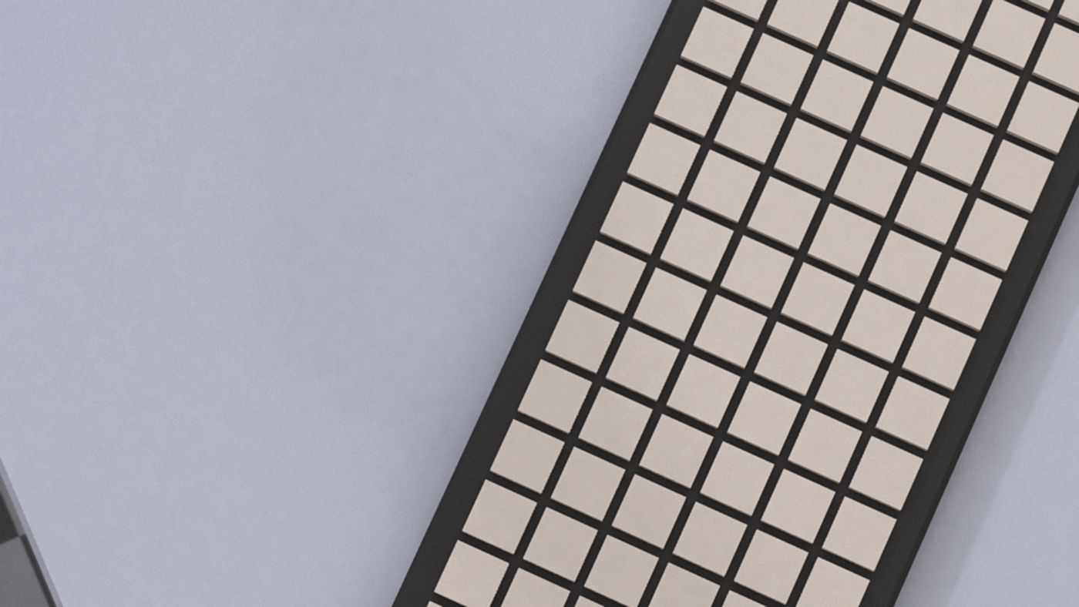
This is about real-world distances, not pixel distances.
Tell me how far it is between the spot at pixel (x=525, y=302) and the spot at pixel (x=799, y=407).
Answer:
The spot at pixel (x=525, y=302) and the spot at pixel (x=799, y=407) are 0.087 metres apart.
Are the camera and the spot at pixel (x=525, y=302) less than 0.5 metres apart? True or false?
Answer:
False.
Give an estimate of the distance between the spot at pixel (x=58, y=269) and the spot at pixel (x=489, y=562).
Answer:
In the real scene, the spot at pixel (x=58, y=269) and the spot at pixel (x=489, y=562) are separated by 0.154 metres, point to point.
what is distance of the spot at pixel (x=590, y=569) to the camera
Answer:
The spot at pixel (x=590, y=569) sits 1.012 metres from the camera.
